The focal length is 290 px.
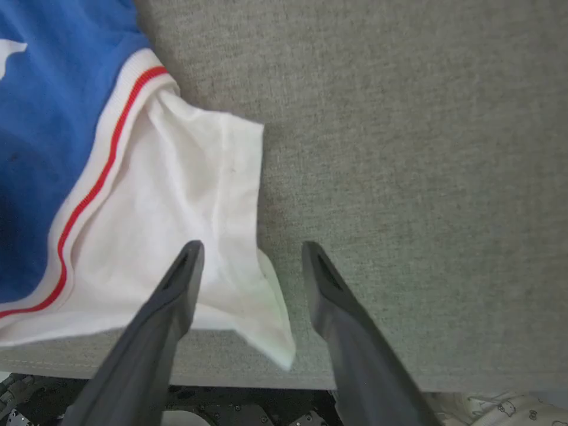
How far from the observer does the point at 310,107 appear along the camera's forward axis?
0.119 m

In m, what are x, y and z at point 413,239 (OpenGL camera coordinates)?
(0.051, -0.011, -0.121)

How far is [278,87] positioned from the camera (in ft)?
0.396

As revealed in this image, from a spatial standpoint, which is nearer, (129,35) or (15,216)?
(129,35)

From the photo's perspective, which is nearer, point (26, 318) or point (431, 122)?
point (431, 122)

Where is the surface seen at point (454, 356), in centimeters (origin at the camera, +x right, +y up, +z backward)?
(7.1, -6.0, -12.9)

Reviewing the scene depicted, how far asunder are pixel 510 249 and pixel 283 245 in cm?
8.8

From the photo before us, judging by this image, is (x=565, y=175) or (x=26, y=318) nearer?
(x=565, y=175)

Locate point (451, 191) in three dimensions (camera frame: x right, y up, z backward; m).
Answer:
(0.063, 0.008, -0.117)

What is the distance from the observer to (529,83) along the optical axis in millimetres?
110

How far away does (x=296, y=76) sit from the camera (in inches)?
4.72

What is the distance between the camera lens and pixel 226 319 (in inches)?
4.87

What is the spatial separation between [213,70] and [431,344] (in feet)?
0.490

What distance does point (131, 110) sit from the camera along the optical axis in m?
0.112

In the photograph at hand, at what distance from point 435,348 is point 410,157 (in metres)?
0.081

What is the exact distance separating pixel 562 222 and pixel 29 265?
236 millimetres

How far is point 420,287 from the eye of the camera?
0.409 feet

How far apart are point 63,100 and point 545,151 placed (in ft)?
0.644

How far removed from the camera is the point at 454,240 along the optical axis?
0.121 metres

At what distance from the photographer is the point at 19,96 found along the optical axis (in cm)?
12.7

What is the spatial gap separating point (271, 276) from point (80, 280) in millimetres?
95
